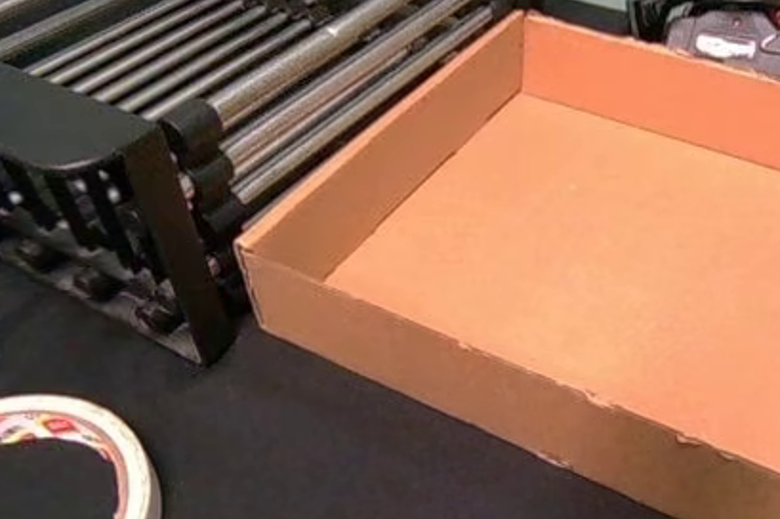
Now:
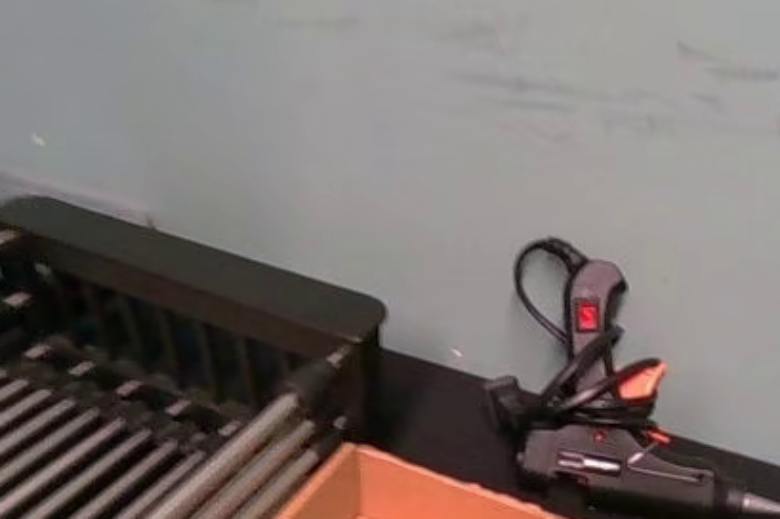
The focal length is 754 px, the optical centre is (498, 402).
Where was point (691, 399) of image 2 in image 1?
out of view
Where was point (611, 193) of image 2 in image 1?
out of view
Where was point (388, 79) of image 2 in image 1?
out of view
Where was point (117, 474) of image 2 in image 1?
hidden
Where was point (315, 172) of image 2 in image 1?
out of view
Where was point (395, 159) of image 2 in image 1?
out of view
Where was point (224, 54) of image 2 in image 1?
out of view
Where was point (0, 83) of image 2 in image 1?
out of view
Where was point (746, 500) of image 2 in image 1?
out of view
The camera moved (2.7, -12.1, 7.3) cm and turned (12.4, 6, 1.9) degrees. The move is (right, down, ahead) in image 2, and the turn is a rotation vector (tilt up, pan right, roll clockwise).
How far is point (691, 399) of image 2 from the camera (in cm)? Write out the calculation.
Same point in image 1: out of view, so can't triangulate
Estimated depth: about 37.2 cm
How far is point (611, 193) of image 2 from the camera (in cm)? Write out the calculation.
Same point in image 1: out of view, so can't triangulate
Estimated depth: about 32.7 cm
